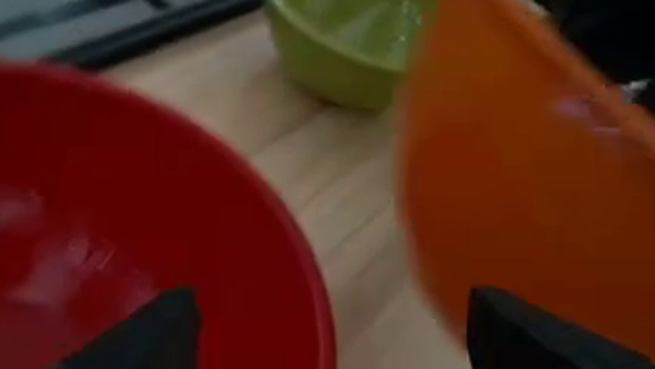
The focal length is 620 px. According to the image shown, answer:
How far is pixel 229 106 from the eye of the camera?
0.499 meters

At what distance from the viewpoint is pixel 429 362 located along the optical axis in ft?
1.281

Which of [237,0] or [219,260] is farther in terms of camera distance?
[237,0]

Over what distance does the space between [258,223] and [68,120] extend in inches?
4.29

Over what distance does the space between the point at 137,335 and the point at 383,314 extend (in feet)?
1.095

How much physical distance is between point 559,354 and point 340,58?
0.409m

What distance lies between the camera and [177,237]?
1.026 ft

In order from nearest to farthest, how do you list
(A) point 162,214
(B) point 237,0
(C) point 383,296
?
(A) point 162,214 → (C) point 383,296 → (B) point 237,0

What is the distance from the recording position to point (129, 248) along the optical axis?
0.318 meters

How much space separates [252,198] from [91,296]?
4.00 inches

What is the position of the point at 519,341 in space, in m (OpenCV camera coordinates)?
(0.027, 0.022, 0.088)

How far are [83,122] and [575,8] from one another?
24.8cm

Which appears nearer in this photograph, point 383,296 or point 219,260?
point 219,260

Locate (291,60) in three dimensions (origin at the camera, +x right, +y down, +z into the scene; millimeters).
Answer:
(-31, -100, 509)

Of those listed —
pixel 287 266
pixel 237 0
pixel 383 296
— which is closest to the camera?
pixel 287 266

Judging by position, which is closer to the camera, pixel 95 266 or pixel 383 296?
pixel 95 266

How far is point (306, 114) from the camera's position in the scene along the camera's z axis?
0.527 meters

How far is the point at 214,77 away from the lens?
0.518 meters

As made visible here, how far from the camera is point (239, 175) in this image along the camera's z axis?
11.73 inches

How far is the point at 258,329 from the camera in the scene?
0.909ft

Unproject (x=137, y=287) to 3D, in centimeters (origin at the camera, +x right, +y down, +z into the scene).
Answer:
(-9.9, 5.3, 31.4)

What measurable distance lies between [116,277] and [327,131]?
249 millimetres

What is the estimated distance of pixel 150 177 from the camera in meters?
0.313
